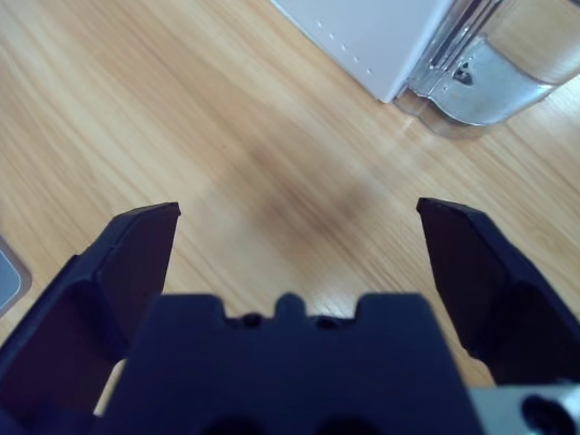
depth of point (267, 244)
(Unit: inches) Round it.
Answer: around 9 inches
need distance point (51, 220) to point (184, 206)
(Unit: inches) Round it.
Answer: around 4 inches
How far would I have to move to get from point (452, 293) to point (267, 244) in a straight line, in inches? Round it.
Answer: around 6 inches
Could you estimate how far point (452, 293) is from the camera, in inches? Round it.
Answer: around 4 inches
Need depth of point (184, 206) from the camera. (Unit: inches) Round it.
Answer: around 9 inches
What distance separates point (51, 220) from the camera, in inches? Round it.
Answer: around 9 inches
